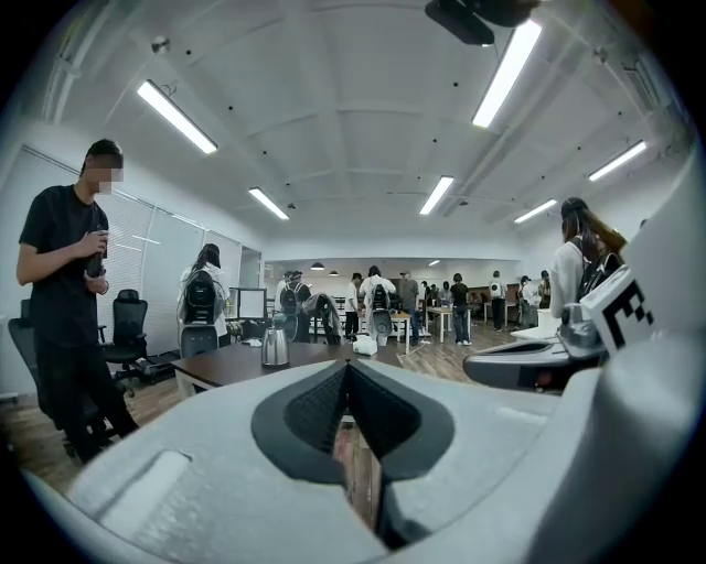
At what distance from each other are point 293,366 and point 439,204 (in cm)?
490.5

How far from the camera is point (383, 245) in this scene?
14.773 feet

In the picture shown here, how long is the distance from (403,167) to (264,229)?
13.372 feet

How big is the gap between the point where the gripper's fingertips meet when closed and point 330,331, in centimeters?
131.7

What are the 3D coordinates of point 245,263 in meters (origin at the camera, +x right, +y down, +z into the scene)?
(-2.788, -0.446, 3.955)

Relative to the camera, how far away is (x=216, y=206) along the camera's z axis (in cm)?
274.8

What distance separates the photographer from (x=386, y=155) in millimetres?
2766

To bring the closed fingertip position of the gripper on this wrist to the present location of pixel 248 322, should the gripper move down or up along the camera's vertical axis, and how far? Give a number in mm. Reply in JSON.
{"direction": "down", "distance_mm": 624}

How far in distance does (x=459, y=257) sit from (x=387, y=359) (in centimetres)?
462.9

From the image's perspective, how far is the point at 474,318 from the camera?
18.801 feet

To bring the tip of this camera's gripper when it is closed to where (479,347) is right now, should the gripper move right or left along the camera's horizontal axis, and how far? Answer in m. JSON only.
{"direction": "right", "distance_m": 2.732}

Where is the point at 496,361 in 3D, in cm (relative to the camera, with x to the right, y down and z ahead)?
(13.0, 7.2, 11.1)

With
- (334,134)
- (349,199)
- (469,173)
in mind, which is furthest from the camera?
(349,199)

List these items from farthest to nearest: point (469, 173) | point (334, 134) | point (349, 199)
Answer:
1. point (349, 199)
2. point (469, 173)
3. point (334, 134)

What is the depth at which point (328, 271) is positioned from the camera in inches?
227.93

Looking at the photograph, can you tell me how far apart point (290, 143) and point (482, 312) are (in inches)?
317.61

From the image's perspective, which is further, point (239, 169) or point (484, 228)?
point (484, 228)

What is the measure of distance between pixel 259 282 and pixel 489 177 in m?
6.365

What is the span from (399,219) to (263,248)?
4.090 m

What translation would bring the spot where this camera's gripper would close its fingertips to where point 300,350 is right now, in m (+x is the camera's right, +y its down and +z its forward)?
(-0.367, 0.447, 0.994)

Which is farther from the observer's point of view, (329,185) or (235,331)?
(329,185)

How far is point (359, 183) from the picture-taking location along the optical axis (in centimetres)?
363.5

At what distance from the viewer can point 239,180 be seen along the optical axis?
2899 millimetres

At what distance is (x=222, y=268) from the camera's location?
10.032ft

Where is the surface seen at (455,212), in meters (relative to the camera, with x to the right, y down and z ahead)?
(3.084, -2.045, 4.269)

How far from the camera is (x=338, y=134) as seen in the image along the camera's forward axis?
230.1 cm

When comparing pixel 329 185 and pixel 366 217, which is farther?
pixel 366 217
